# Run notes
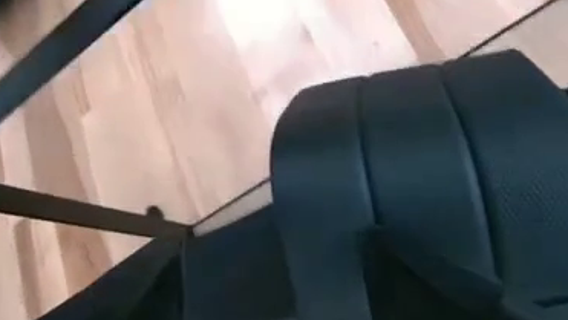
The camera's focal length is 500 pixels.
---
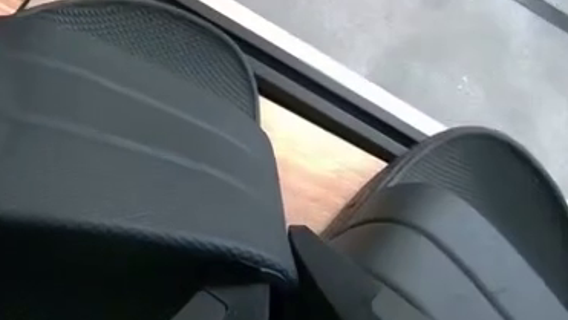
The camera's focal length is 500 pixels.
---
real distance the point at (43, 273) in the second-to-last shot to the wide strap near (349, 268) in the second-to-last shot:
0.299 meters
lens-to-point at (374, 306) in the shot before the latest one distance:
0.102 meters
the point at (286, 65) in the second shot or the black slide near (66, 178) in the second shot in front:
the black slide near (66, 178) in the second shot
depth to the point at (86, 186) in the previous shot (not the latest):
0.340 meters
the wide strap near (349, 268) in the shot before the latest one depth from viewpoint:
0.114 meters
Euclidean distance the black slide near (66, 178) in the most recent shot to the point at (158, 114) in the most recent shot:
0.029 meters
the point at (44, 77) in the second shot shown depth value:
0.100 meters
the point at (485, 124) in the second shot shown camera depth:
1.479 meters
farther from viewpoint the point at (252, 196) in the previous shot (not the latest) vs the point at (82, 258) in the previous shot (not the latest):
the point at (82, 258) in the previous shot (not the latest)
